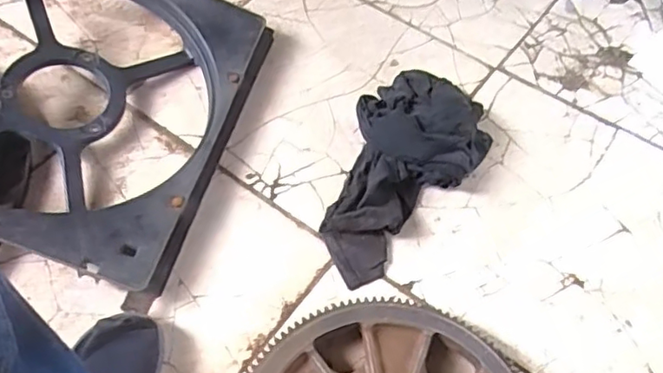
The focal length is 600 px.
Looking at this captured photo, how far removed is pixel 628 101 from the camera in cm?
90.0

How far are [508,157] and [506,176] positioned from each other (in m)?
0.03

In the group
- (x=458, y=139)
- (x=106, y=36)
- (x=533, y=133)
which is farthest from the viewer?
(x=106, y=36)

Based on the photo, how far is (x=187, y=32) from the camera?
887mm

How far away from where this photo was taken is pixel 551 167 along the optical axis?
0.83 meters

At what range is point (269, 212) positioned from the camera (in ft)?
2.60

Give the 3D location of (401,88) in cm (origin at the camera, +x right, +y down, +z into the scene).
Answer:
(10.1, -14.2, 87.1)

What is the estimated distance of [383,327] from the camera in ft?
2.15

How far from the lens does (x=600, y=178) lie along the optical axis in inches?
32.22

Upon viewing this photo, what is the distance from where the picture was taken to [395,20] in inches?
39.40

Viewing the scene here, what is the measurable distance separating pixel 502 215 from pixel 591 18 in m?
0.43

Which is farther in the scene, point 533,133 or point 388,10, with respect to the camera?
point 388,10

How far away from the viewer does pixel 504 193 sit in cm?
80.8

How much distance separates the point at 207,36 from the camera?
0.90 meters

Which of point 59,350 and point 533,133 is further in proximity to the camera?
point 533,133

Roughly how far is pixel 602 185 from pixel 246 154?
484mm

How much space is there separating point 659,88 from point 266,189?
0.61m

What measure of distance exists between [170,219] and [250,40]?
0.31 meters

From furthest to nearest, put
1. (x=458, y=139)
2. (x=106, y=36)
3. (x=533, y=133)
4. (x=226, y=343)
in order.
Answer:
(x=106, y=36)
(x=533, y=133)
(x=458, y=139)
(x=226, y=343)

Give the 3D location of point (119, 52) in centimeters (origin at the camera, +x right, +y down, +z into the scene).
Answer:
(-33.6, -21.3, 95.6)

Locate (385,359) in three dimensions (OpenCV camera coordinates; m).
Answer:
(0.059, 0.188, 0.654)

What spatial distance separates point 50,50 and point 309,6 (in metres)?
0.41

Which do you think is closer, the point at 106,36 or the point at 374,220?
the point at 374,220
